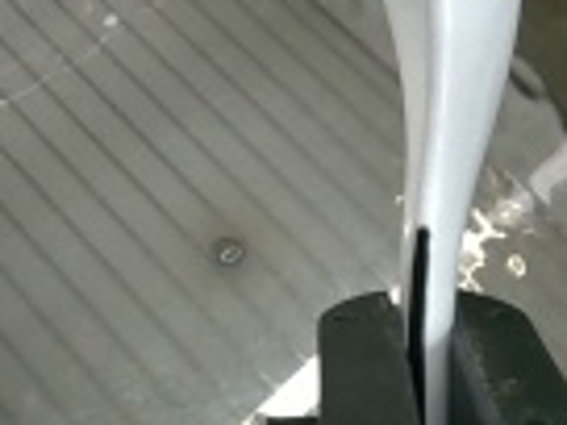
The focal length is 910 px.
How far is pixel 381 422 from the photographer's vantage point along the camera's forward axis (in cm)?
7.8

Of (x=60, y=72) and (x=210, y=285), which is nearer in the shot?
(x=210, y=285)

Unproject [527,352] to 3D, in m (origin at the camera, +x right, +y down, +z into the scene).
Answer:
(0.024, 0.013, 0.085)

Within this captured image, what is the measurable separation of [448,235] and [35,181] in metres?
0.175

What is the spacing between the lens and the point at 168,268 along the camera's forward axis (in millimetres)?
232

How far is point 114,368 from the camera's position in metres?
0.219

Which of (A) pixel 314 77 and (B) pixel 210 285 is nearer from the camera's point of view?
(B) pixel 210 285

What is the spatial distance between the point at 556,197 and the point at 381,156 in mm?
50

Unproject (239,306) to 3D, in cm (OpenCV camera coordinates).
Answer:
(-1.1, 2.4, 22.8)

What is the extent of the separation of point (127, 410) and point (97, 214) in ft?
0.177

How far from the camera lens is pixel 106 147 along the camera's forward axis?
0.249 metres

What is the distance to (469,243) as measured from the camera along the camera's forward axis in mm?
241

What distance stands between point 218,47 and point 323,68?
31 mm

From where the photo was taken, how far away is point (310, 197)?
0.245m

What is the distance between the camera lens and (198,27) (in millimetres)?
271

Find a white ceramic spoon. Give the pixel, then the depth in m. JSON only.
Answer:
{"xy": [452, 35], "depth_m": 0.086}

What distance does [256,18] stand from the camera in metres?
0.275
